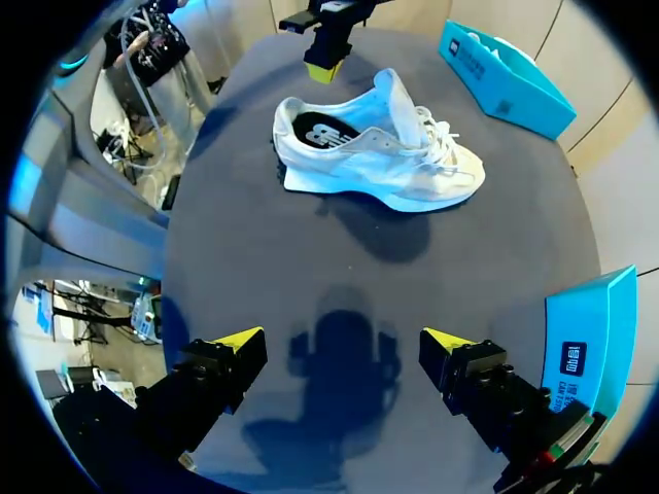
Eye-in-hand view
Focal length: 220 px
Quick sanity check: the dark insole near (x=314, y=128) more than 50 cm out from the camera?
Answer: No.
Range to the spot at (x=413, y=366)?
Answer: Roughly 23.5 cm.
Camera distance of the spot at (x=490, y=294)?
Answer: Roughly 25.3 cm.
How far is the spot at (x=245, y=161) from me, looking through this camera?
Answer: Roughly 31.1 cm.
